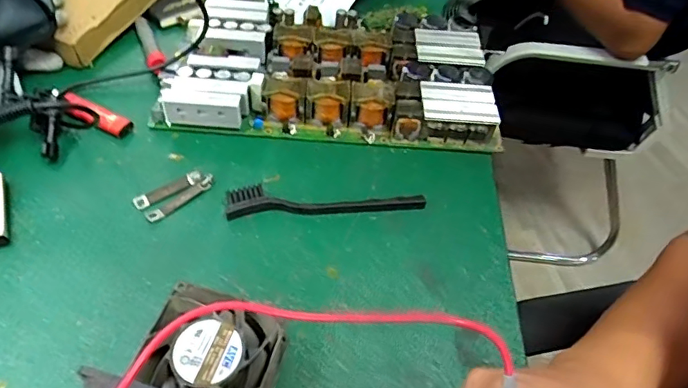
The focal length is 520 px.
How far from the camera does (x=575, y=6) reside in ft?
2.842

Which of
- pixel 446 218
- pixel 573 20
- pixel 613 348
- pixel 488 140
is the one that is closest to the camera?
pixel 613 348

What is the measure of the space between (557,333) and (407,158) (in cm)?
23.2

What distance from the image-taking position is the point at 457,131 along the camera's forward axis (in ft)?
1.597

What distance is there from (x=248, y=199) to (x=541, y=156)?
3.800 feet

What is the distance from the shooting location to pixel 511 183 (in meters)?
1.459

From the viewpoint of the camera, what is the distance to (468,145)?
50.0 cm

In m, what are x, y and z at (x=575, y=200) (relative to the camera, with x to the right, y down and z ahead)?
(0.649, 0.019, 1.467)

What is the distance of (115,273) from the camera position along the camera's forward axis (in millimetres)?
384

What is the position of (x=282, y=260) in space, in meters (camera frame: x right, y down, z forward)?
(-0.048, 0.053, 0.407)

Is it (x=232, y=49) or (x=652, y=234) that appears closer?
(x=232, y=49)

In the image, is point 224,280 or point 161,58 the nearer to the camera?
point 224,280

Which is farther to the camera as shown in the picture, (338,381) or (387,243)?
(387,243)

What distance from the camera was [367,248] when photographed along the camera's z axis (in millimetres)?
417

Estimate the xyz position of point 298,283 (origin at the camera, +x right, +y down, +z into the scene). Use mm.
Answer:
(-35, 69, 397)

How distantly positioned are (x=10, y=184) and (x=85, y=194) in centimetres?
6.2

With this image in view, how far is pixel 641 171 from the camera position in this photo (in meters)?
1.576

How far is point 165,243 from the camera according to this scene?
0.405 m

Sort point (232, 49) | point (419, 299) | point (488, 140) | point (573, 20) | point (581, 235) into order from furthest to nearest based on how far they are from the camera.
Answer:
point (581, 235), point (573, 20), point (232, 49), point (488, 140), point (419, 299)

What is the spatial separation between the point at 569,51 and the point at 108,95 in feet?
2.495

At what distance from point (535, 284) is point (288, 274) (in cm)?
108.4

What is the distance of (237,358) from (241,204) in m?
0.145

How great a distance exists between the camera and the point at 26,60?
0.522 meters
